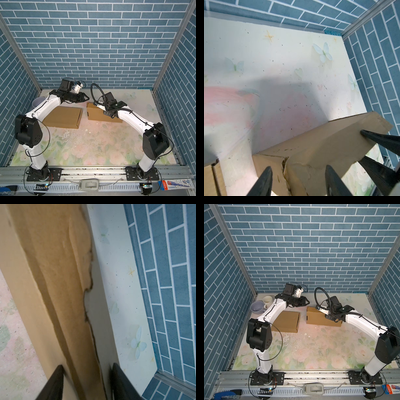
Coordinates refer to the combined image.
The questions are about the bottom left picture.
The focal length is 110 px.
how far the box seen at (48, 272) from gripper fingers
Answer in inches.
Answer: 3.1 in
